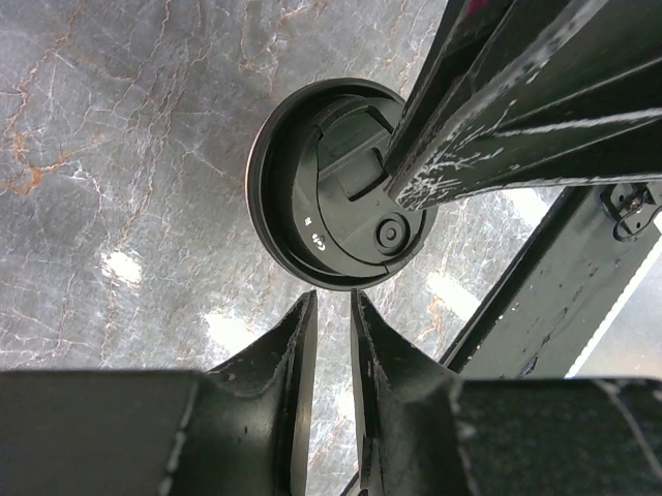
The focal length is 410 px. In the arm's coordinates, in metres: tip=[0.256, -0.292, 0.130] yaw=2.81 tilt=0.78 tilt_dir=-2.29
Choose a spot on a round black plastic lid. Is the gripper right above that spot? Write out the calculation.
Round black plastic lid: pixel (325, 217)
Spot straight below the gripper: (319, 289)
Gap right in the image ≈ 0.000 m
Gap up in the image ≈ 0.030 m
Image right, in the arm's axes = (cos(yaw), sin(yaw)) = (cos(2.81), sin(2.81)) = (-0.946, 0.326)
Image up, in the arm's axes = (-sin(yaw), cos(yaw)) = (-0.326, -0.946)
Move = gap right · image right + gap up · image up = 0.000 · (-0.946, 0.326) + 0.030 · (-0.326, -0.946) = (-0.010, -0.028) m
Goal = tip + move = (0.256, -0.292) + (-0.010, -0.028) = (0.246, -0.320) m
Length of the move = √((-0.010)² + (-0.028)²) = 0.030 m
Lined up (within 0.02 m)? 0.030 ≥ 0.02, so no
